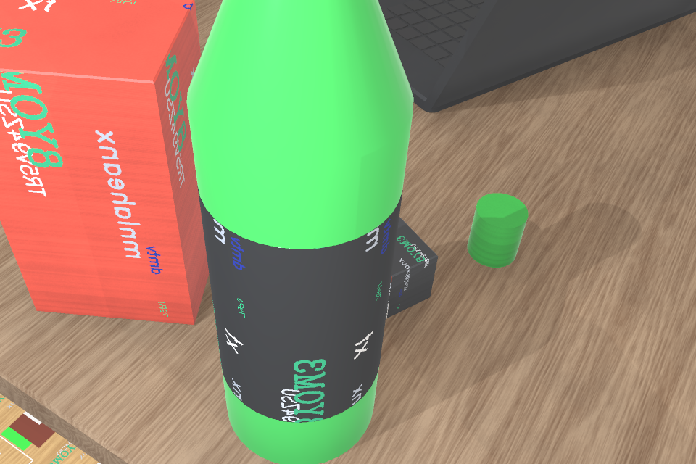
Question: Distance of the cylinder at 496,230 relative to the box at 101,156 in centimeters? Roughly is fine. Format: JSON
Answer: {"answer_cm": 23}

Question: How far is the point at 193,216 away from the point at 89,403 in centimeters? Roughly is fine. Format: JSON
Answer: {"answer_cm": 11}

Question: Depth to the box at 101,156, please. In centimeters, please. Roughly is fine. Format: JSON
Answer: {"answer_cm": 32}

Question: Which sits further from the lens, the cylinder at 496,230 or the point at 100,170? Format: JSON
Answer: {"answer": "cylinder at 496,230"}

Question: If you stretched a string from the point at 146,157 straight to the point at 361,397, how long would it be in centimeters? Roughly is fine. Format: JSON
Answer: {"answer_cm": 14}

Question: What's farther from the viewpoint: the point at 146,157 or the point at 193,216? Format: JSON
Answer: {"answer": "point at 193,216"}

